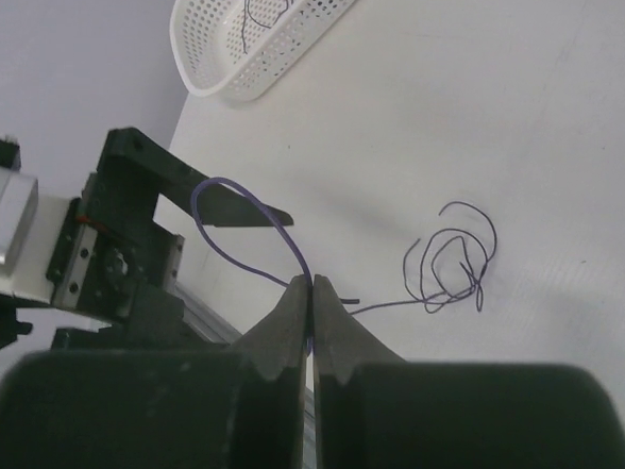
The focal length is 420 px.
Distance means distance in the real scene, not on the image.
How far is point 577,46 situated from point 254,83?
0.40 metres

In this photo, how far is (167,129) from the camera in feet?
2.70

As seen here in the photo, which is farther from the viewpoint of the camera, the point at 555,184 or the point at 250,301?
the point at 250,301

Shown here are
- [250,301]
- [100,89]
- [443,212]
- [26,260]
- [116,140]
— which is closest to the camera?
[26,260]

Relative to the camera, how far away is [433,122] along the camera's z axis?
0.47 meters

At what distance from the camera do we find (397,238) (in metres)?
0.47

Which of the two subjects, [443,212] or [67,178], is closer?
[443,212]

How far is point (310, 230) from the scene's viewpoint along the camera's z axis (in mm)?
546

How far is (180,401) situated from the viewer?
0.03m

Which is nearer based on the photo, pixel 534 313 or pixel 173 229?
pixel 534 313

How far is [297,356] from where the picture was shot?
0.08 m

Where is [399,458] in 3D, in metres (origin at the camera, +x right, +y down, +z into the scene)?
(0.006, 0.016, 0.029)

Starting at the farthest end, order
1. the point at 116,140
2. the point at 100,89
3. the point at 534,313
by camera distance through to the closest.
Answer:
the point at 100,89 → the point at 534,313 → the point at 116,140

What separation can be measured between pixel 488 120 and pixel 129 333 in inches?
15.32

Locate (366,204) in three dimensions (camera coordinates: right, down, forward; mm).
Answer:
(65, -36, 501)

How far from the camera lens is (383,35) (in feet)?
1.72

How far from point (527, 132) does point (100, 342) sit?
407 mm

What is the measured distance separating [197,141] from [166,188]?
47.6 cm

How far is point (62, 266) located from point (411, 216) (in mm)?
344

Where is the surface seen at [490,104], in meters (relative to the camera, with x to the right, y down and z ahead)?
(0.186, -0.136, 0.431)

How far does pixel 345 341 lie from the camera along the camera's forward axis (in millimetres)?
85

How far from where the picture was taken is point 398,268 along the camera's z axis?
46.5 cm

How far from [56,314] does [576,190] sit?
867 mm
